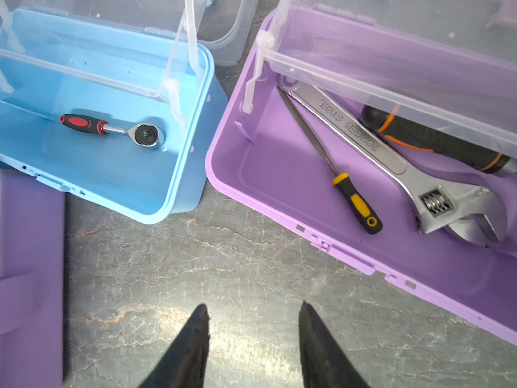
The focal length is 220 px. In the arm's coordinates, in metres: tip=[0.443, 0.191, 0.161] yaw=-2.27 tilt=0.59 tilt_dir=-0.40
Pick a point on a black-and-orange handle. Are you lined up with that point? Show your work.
Black-and-orange handle: at (405, 132)
Where the gripper would land: (279, 258)
Offset right in the image ≈ 0.117 m
Offset up in the image ≈ 0.113 m
Image right, in the arm's axes = (cos(yaw), sin(yaw)) = (cos(-2.27), sin(-2.27)) = (-0.644, -0.765)
Image up, in the arm's axes = (-sin(yaw), cos(yaw)) = (0.765, -0.644)
Move = offset right × image right + offset up × image up = 0.117 × (-0.644, -0.765) + 0.113 × (0.765, -0.644) = (0.011, -0.162) m
Goal = tip + move = (0.443, 0.191) + (0.011, -0.162) = (0.454, 0.029) m
Distance to move = √(0.011² + (-0.162)²) = 0.162 m
Lined up (within 0.02 m)? 0.162 ≥ 0.02, so no
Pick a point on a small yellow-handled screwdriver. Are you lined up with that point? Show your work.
Small yellow-handled screwdriver: at (367, 217)
Where the gripper would land: (279, 258)
Offset right in the image ≈ 0.086 m
Offset up in the image ≈ 0.041 m
Image right, in the arm's axes = (cos(yaw), sin(yaw)) = (cos(-2.27), sin(-2.27)) = (-0.644, -0.765)
Image up, in the arm's axes = (-sin(yaw), cos(yaw)) = (0.765, -0.644)
Move = offset right × image right + offset up × image up = 0.086 × (-0.644, -0.765) + 0.041 × (0.765, -0.644) = (-0.024, -0.092) m
Goal = tip + move = (0.443, 0.191) + (-0.024, -0.092) = (0.419, 0.099) m
Distance to move = √((-0.024)² + (-0.092)²) = 0.095 m
Lined up (within 0.02 m)? 0.095 ≥ 0.02, so no
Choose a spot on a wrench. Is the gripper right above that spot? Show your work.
Wrench: at (462, 208)
Where the gripper would land: (279, 258)
Offset right in the image ≈ 0.168 m
Offset up in the image ≈ 0.049 m
Image right, in the arm's axes = (cos(yaw), sin(yaw)) = (cos(-2.27), sin(-2.27)) = (-0.644, -0.765)
Image up, in the arm's axes = (-sin(yaw), cos(yaw)) = (0.765, -0.644)
Move = offset right × image right + offset up × image up = 0.168 × (-0.644, -0.765) + 0.049 × (0.765, -0.644) = (-0.071, -0.160) m
Goal = tip + move = (0.443, 0.191) + (-0.071, -0.160) = (0.372, 0.031) m
Distance to move = √((-0.071)² + (-0.160)²) = 0.175 m
Lined up (within 0.02 m)? 0.175 ≥ 0.02, so no
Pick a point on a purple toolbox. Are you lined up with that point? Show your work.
Purple toolbox: at (501, 286)
Where the gripper would land: (279, 258)
Offset right in the image ≈ 0.190 m
Offset up in the image ≈ -0.014 m
Image right, in the arm's axes = (cos(yaw), sin(yaw)) = (cos(-2.27), sin(-2.27)) = (-0.644, -0.765)
Image up, in the arm's axes = (-sin(yaw), cos(yaw)) = (0.765, -0.644)
Move = offset right × image right + offset up × image up = 0.190 × (-0.644, -0.765) + (-0.014) × (0.765, -0.644) = (-0.133, -0.136) m
Goal = tip + move = (0.443, 0.191) + (-0.133, -0.136) = (0.310, 0.055) m
Distance to move = √((-0.133)² + (-0.136)²) = 0.190 m
Lined up (within 0.02 m)? 0.190 ≥ 0.02, so no
